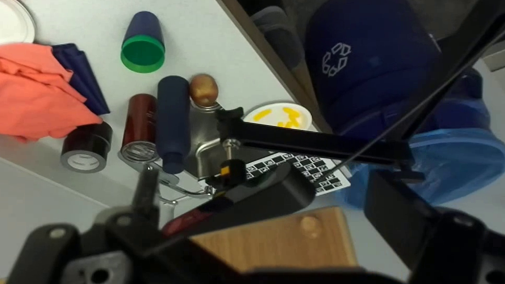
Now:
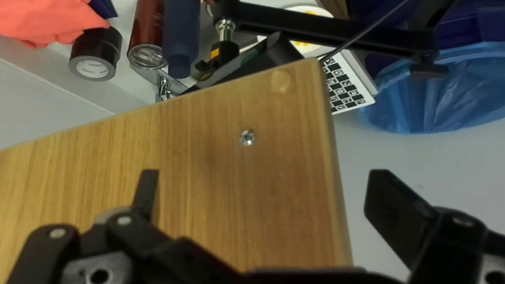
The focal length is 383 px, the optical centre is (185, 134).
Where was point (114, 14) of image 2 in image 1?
[106, 111]
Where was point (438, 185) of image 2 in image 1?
hidden
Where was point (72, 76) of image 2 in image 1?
[62, 168]
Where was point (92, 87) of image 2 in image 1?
[81, 178]
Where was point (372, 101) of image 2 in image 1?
[347, 183]
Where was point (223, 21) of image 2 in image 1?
[229, 140]
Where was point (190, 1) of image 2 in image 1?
[181, 101]
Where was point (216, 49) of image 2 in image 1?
[226, 167]
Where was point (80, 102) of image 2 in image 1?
[68, 193]
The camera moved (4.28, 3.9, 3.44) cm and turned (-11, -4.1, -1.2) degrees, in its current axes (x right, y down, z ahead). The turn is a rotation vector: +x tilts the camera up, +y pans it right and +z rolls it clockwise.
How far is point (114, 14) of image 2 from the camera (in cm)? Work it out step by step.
In image 1: (106, 111)
Lens distortion: small
Without the rotation = (106, 111) rotated by (11, 4.1, 1.2) degrees = (134, 35)
Disparity in y = 35 − 14 = 21 px
Pixels from centre = 35 − 134 = -99 px
Depth = (focal length × move down − pixels from centre × move ahead) / disparity = (383 × 3.9 − (-99) × 3.44) / 21 = (1493.7 − (-340.56)) / 21 = 1834.26 / 21 = 87.3 cm
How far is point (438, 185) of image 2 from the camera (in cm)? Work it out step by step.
In image 1: hidden, so can't triangulate
Depth by eye ≈ 140.4 cm
